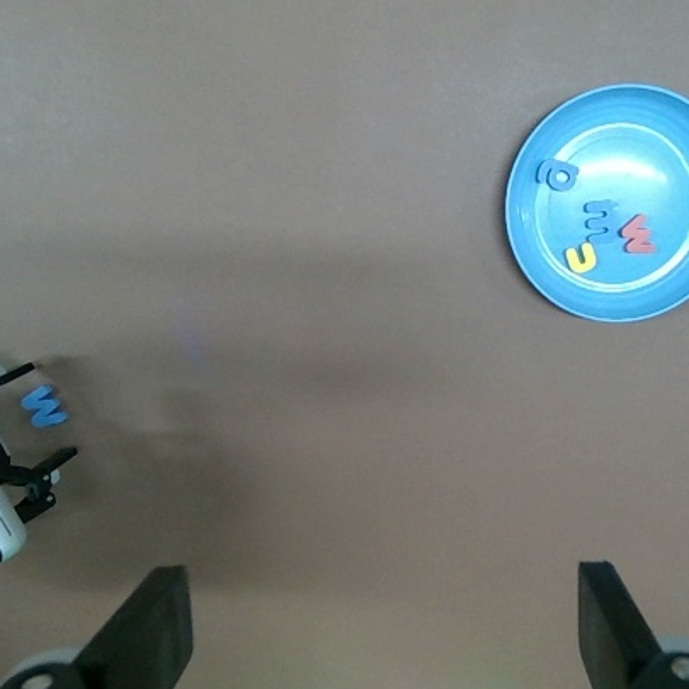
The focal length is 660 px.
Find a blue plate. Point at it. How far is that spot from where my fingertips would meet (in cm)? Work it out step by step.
Where the fingertips would meet: pixel (385, 572), depth ≈ 16.4 cm
Blue plate: pixel (623, 203), depth ≈ 56.6 cm
Forward = object depth − fingertip depth = 56.6 − 16.4 = 40.2 cm
Right of the fingertips ≈ 17.8 cm
Down from the fingertips ≈ -17.1 cm
Total distance = √(forward² + right² + down²) = √(40.2² + 17.8² + (-17.1)²) = 47.2 cm
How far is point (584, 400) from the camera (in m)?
0.61
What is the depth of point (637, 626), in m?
0.12
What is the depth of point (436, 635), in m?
0.67
